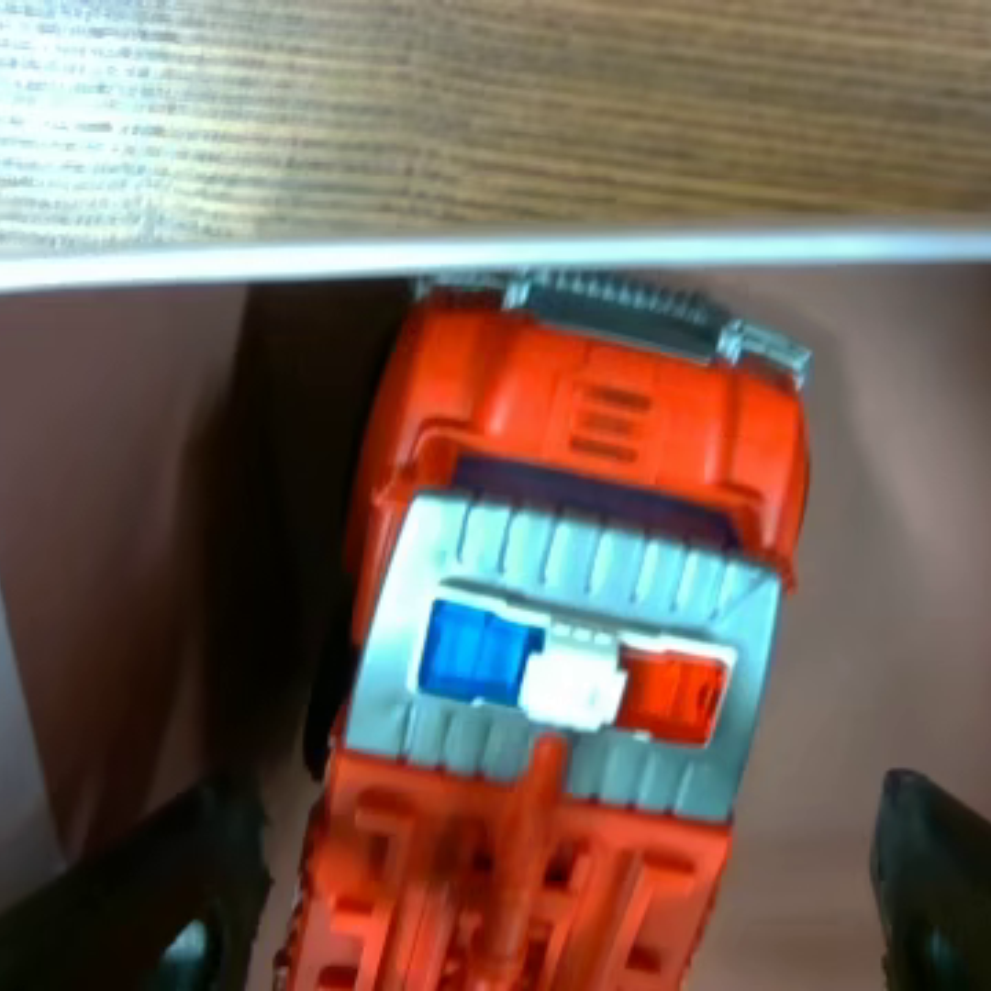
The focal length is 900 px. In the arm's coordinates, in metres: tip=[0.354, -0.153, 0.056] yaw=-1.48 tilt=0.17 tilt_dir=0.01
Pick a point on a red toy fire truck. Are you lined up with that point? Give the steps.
Red toy fire truck: pixel (606, 717)
Spot straight below the gripper: (567, 814)
Gap right in the image ≈ 0.003 m
Gap up in the image ≈ 0.016 m
Image right, in the arm's axes = (cos(yaw), sin(yaw)) = (cos(-1.48), sin(-1.48)) = (0.091, -0.996)
Image up, in the arm's axes = (-sin(yaw), cos(yaw)) = (0.996, 0.091)
Move = gap right × image right + gap up × image up = 0.003 × (0.091, -0.996) + 0.016 × (0.996, 0.091) = (0.016, -0.002) m
New position = tip + move = (0.354, -0.153) + (0.016, -0.002) = (0.370, -0.155) m
Distance to move = √(0.016² + (-0.002)²) = 0.016 m
Lined up (within 0.02 m)? 0.016 < 0.02, so yes
